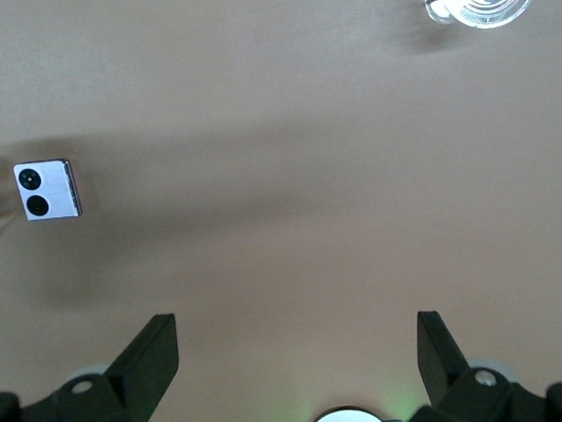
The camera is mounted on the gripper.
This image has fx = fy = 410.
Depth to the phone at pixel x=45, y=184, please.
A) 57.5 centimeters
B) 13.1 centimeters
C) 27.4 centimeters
A
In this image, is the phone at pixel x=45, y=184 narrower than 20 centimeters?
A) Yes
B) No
A
